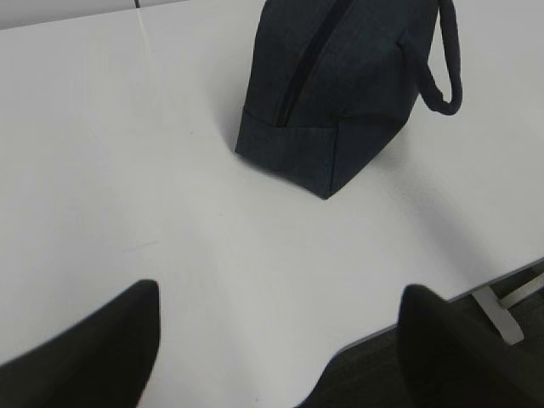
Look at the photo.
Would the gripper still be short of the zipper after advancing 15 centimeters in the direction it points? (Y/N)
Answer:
Y.
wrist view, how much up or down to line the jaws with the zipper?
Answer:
Up by 6.6 centimeters.
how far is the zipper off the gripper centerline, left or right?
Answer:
Right by 2.9 centimeters.
